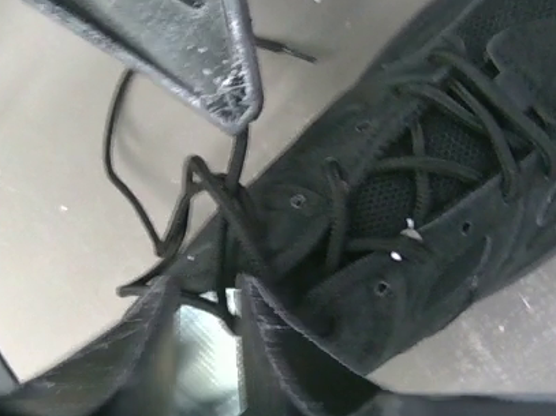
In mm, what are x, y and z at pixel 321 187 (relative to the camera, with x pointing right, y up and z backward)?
(12, 6, -156)

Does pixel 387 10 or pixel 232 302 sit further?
pixel 387 10

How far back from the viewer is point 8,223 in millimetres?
306

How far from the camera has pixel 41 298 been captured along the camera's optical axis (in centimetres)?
30.7

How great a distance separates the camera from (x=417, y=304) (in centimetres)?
16.6

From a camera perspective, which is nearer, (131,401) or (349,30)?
(131,401)

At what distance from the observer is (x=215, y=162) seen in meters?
0.268

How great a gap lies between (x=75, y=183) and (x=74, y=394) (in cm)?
24.2

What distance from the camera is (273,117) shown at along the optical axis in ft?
0.845

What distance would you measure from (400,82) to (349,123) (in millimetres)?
19

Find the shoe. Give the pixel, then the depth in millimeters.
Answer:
[437, 142], 162 millimeters

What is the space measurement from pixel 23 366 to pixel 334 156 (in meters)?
0.260

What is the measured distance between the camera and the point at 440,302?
17.4 cm

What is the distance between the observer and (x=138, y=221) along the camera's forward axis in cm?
28.4

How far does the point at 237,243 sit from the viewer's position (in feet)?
0.525

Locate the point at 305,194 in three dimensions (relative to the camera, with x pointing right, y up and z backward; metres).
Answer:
(0.008, 0.004, -0.157)

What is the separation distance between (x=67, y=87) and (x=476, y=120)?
21.8 cm
